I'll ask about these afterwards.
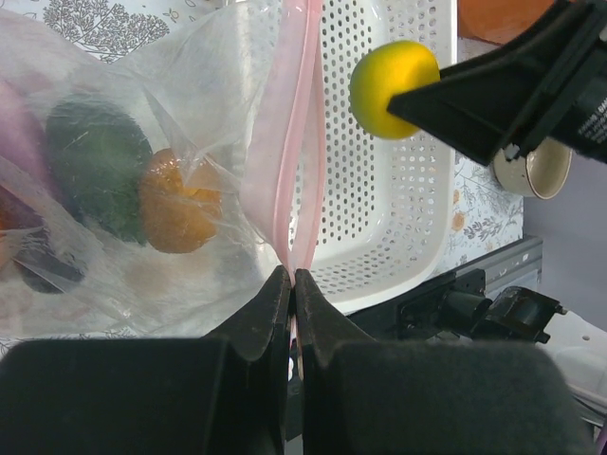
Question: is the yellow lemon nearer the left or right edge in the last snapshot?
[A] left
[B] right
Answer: B

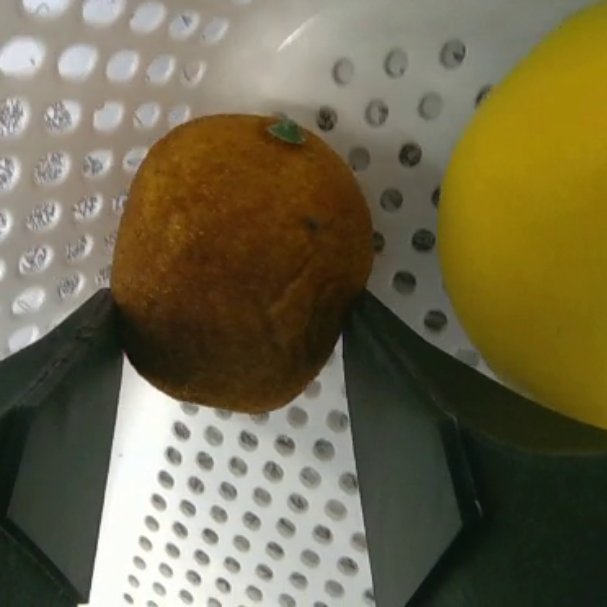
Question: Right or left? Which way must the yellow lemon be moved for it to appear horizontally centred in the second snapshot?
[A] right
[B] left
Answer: B

